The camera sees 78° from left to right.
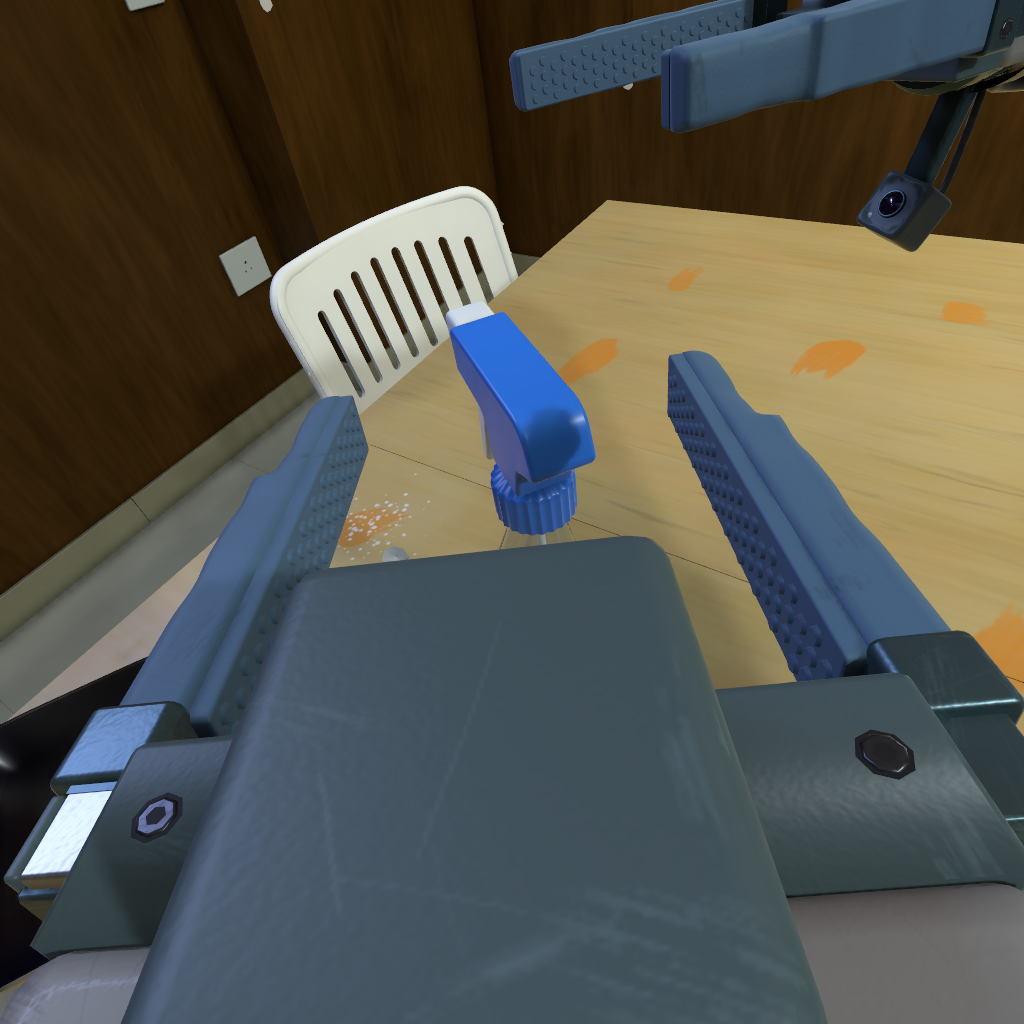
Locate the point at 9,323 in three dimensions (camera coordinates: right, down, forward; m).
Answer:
(-1.055, -0.396, 1.322)

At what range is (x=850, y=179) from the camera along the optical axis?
165.3 centimetres

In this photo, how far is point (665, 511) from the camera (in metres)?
0.520

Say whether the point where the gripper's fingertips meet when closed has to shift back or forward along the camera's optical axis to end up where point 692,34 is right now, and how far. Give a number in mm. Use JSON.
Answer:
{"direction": "forward", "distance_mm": 69}

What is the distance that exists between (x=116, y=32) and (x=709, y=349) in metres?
1.479

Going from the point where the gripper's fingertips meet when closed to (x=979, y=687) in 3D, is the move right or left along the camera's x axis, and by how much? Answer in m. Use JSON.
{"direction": "right", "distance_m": 0.052}

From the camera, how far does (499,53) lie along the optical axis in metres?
1.925

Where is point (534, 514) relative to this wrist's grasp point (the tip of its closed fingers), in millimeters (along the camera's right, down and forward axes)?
(9, 30, 91)

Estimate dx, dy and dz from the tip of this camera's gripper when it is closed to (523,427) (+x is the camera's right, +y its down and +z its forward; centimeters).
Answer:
(0.4, 0.1, 4.2)

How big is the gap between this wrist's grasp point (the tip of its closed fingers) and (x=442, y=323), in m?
0.869

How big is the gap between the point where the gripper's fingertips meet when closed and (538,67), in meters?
0.138

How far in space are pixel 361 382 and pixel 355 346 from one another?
0.051 metres

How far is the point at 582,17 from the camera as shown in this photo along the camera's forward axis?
1738 mm

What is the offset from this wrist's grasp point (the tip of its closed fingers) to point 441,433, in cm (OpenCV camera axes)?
(-7.0, -5.0, 46.2)

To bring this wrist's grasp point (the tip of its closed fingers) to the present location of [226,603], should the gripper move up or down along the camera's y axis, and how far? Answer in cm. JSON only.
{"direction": "down", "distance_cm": 4.3}

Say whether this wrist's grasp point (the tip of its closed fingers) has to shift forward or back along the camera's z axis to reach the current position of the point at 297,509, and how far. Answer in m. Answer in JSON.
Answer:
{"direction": "back", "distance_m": 0.045}

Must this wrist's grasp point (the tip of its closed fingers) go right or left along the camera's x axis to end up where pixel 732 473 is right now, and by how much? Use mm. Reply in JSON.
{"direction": "right", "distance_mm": 40}

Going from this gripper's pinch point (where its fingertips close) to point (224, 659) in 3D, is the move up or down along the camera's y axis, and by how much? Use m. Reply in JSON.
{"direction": "down", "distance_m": 0.050}

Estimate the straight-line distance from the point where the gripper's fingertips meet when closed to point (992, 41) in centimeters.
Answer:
17.0

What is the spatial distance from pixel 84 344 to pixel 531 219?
1.480 meters
